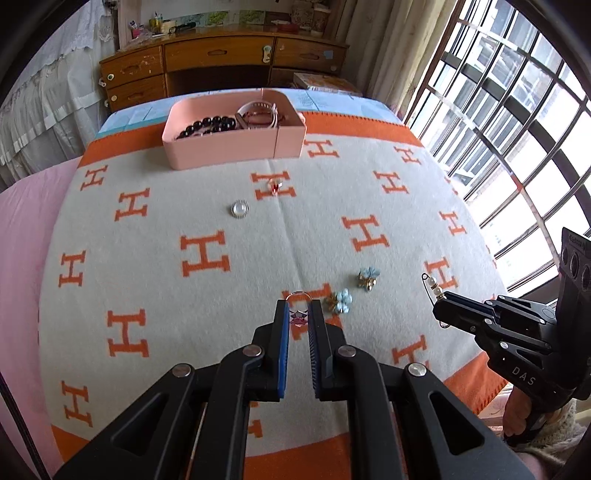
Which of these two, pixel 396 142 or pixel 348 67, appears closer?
pixel 396 142

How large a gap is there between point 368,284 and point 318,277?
0.166ft

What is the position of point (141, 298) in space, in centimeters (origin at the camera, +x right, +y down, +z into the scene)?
(-14.1, 4.5, 17.2)

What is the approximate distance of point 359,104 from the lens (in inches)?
17.04

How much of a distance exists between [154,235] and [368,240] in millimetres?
229

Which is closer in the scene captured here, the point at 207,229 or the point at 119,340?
the point at 119,340

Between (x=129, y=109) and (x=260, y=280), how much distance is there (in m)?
0.472

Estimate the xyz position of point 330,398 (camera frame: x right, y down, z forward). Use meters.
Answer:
(0.013, 0.051, 0.066)

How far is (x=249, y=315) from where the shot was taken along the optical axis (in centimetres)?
18.5

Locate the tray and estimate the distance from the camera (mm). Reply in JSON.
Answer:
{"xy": [221, 151], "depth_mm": 247}

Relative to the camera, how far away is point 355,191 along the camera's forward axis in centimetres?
27.6

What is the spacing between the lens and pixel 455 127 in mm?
594

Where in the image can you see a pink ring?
(298, 314)

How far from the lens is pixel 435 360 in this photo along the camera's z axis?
18.6cm

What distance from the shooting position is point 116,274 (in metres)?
0.176

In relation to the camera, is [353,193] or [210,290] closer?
[210,290]

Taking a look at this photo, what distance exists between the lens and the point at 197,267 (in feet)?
0.646

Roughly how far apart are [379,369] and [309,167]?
0.263 metres

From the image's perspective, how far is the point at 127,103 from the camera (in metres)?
0.717
